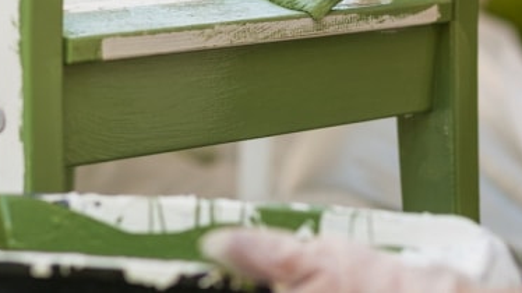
(1) Who's farther from the camera here, the surface at (x=426, y=101) or the surface at (x=88, y=62)?
Solution: For the surface at (x=426, y=101) versus the surface at (x=88, y=62), the deeper object is the surface at (x=426, y=101).
(2) I need the actual distance from the surface at (x=88, y=62) to the bench slat near (x=239, y=24), not the on-screen one. Answer in m.
Solution: As the crow flies, the surface at (x=88, y=62) to the bench slat near (x=239, y=24) is 0.16 m.
(3) Is the bench slat near (x=239, y=24) in excess of 5 m from the lens? True or false?
Solution: False.
(4) Please report the distance between the lens and the surface at (x=98, y=140). Answer in m.
Solution: The photo places the surface at (x=98, y=140) at a depth of 2.22 m.
